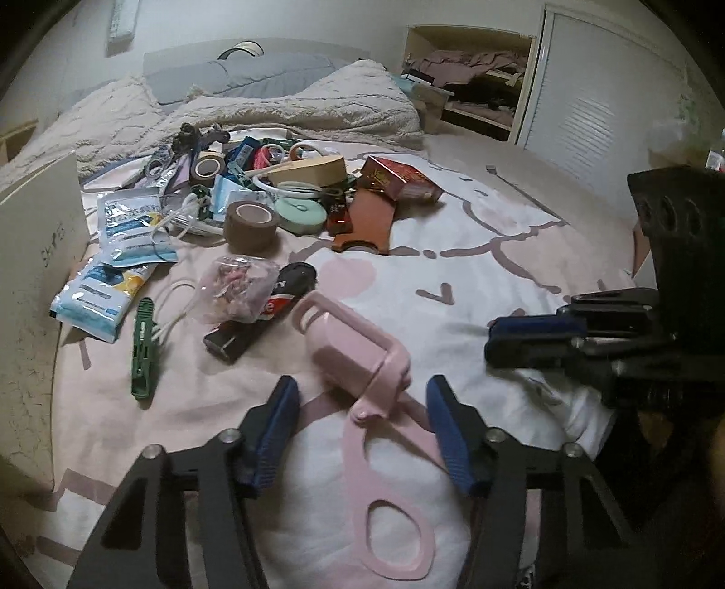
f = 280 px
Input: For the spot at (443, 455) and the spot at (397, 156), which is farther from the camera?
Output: The spot at (397, 156).
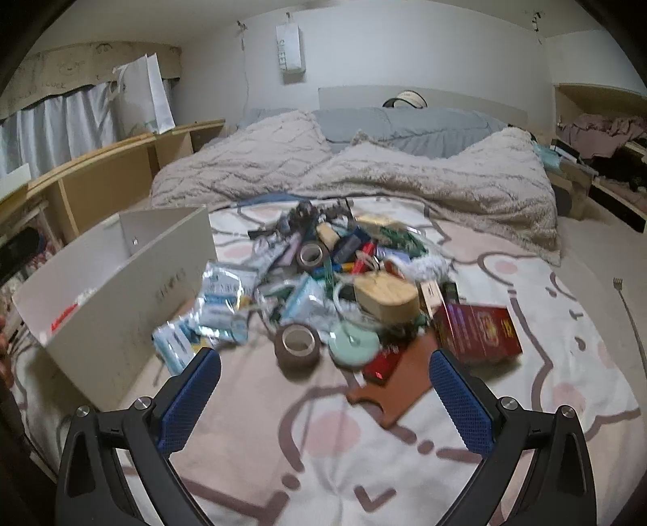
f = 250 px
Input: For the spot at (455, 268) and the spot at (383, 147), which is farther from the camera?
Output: The spot at (383, 147).
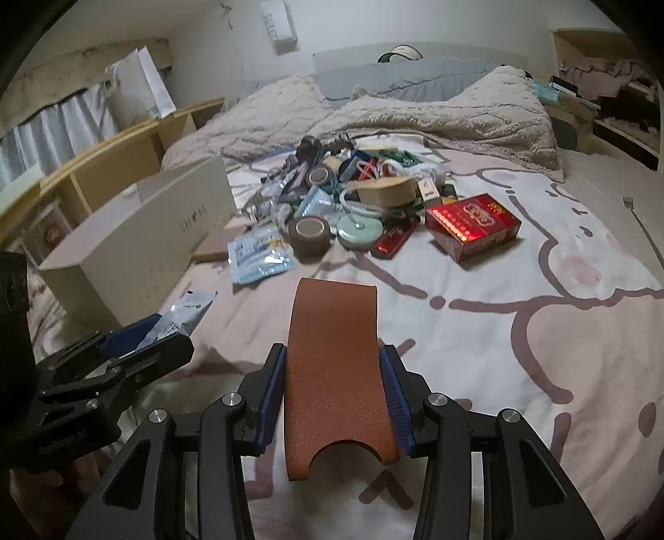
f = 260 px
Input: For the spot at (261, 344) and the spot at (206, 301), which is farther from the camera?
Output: The spot at (261, 344).
